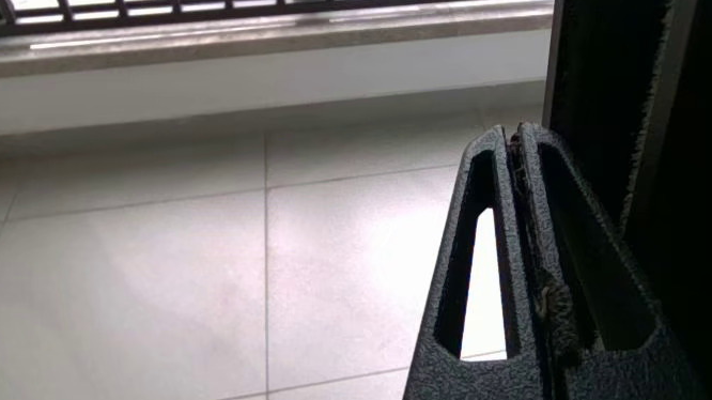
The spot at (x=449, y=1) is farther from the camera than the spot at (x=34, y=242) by 0.28 meters.
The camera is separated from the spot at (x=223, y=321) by 1.48 meters.
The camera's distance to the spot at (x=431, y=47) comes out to 1.84 meters.
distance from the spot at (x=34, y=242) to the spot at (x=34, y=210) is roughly 0.12 meters
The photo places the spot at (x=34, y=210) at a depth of 1.78 meters.
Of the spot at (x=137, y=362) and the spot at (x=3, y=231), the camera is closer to the spot at (x=137, y=362).
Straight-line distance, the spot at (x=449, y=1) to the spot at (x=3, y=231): 1.27 meters.
